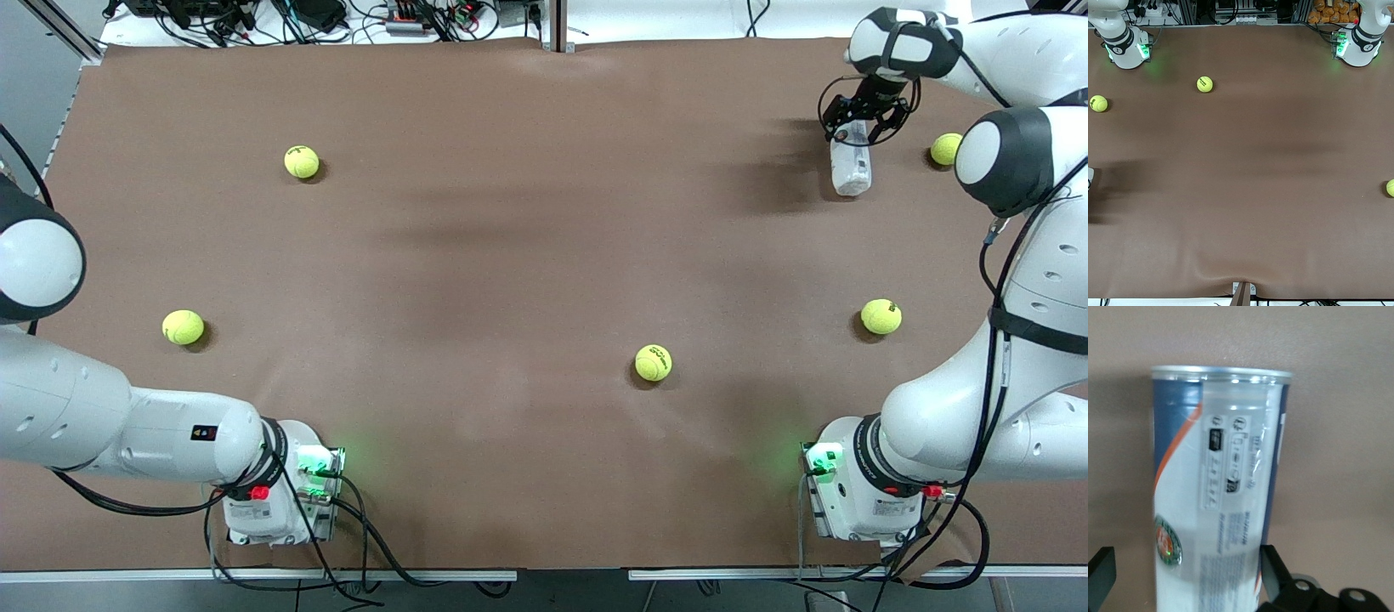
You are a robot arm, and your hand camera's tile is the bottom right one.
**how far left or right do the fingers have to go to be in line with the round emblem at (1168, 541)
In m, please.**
0.010 left

